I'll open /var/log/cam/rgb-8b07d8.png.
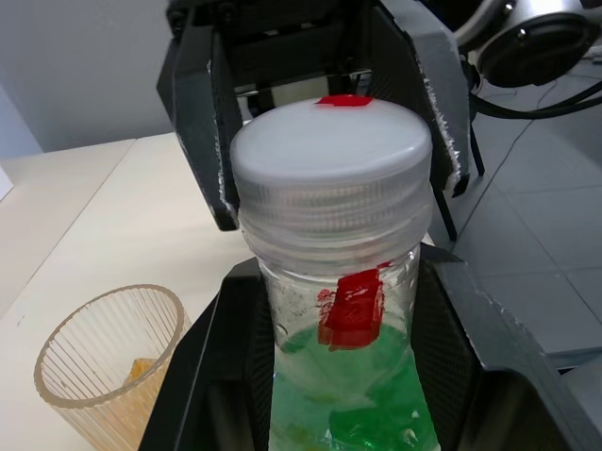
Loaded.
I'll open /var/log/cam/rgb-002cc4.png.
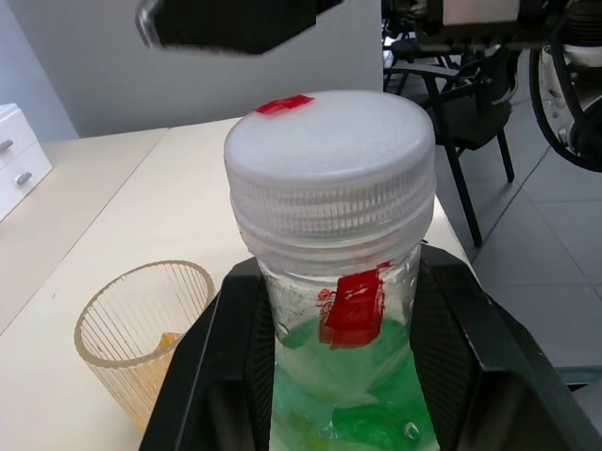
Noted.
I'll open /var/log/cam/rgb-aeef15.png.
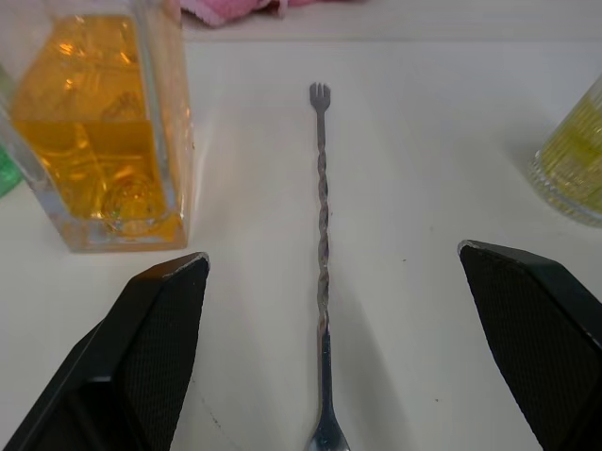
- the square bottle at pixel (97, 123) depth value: 129 millimetres
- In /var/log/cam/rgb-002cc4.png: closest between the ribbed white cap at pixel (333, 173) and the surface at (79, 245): the ribbed white cap at pixel (333, 173)
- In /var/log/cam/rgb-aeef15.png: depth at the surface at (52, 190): 147 millimetres
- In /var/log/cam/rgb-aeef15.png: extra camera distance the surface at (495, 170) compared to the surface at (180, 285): 161 millimetres
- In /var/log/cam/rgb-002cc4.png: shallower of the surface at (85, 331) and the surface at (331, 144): the surface at (331, 144)
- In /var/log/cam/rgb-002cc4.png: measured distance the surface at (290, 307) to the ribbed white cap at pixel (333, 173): 30 millimetres
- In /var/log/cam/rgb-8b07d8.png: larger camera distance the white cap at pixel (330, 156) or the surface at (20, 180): the surface at (20, 180)
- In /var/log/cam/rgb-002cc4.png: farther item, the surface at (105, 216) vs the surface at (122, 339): the surface at (105, 216)
